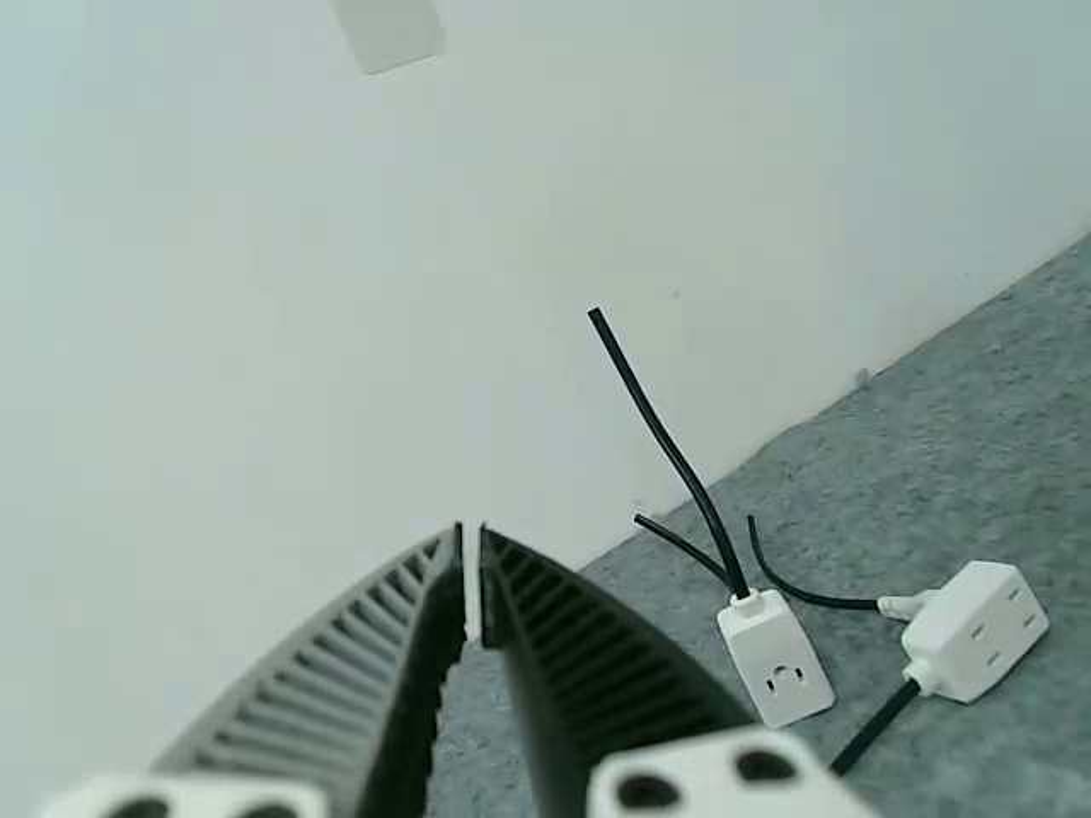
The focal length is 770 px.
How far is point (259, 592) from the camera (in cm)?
45.5
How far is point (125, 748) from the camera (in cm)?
43.7
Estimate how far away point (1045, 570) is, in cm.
31.7
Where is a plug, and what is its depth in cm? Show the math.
Pixel: (771, 648)
Opposite edges: (744, 598), (803, 716)
Size in pixels = √((803 − 744)² + (716 − 598)²) = 132 px
Actual size ≈ 5.3 cm
Distance from the camera = focal length × actual size / size in pixels = 770 × 5.3 / 132 = 30.9 cm
